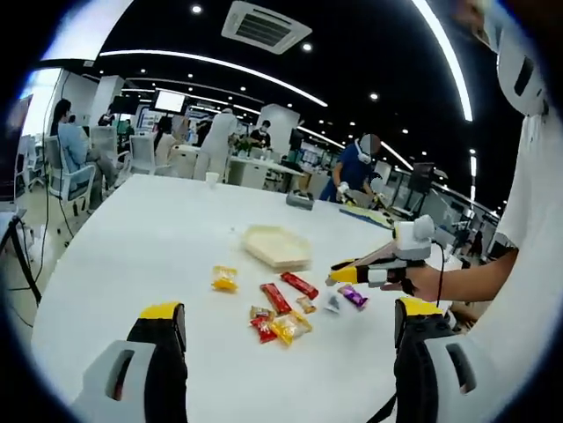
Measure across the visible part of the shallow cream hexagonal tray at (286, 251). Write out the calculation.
Real size ≈ 20.3 cm
Opposite edges: (245, 232), (308, 263)
Size in pixels = √((308 - 245)² + (263 - 232)²) = 70 px
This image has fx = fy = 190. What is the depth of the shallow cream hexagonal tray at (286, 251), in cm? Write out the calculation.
Distance = focal length × real size / size in pixels = 190 × 20.3 / 70 = 55.1 cm
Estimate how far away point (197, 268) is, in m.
0.362
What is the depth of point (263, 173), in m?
3.027
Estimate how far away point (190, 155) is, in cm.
231.7
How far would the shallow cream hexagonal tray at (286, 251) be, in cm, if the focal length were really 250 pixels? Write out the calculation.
Distance = focal length × real size / size in pixels = 250 × 20.3 / 70 = 72.5 cm
